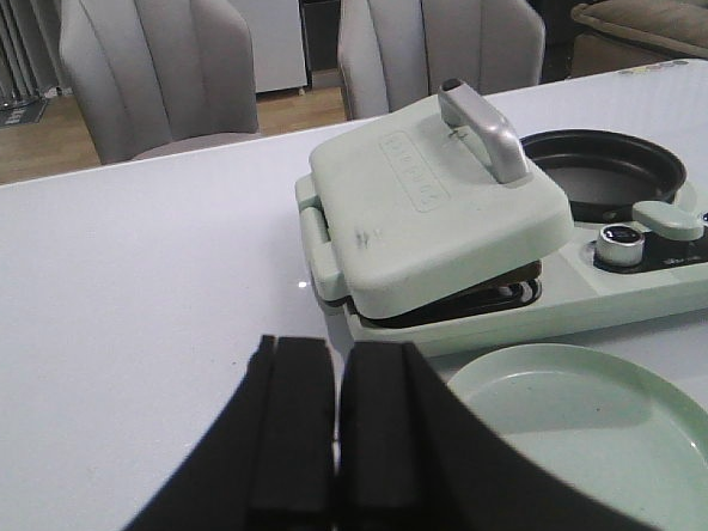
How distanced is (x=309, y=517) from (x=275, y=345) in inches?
1.64

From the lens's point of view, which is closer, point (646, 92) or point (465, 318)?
point (465, 318)

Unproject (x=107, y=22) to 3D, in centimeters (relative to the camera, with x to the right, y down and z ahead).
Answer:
(-62.7, -61.8, 146.8)

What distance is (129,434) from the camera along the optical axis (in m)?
0.43

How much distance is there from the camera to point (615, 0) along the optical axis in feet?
5.61

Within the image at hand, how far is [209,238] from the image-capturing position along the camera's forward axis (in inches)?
25.85

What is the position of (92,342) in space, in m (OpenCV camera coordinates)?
(-0.231, 0.068, 0.521)

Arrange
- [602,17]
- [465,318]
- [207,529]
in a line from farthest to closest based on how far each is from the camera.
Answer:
1. [602,17]
2. [465,318]
3. [207,529]

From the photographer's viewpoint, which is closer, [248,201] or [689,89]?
[248,201]

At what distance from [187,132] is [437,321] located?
1431 mm

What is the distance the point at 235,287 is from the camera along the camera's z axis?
575 millimetres

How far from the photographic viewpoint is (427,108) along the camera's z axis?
561mm

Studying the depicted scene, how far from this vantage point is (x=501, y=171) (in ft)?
1.38

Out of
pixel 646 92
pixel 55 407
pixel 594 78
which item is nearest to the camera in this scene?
pixel 55 407

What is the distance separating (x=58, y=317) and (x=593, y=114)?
0.76m

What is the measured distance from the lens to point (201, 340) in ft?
1.69

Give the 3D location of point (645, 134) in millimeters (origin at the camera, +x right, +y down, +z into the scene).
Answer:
(395, -178, 802)

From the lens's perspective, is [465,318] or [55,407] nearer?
[465,318]

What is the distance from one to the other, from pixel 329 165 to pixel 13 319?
33.2 cm

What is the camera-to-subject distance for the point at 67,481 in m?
0.41

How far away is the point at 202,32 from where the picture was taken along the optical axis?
1553 mm

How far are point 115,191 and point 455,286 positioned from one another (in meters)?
0.54

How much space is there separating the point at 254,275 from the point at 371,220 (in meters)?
0.18
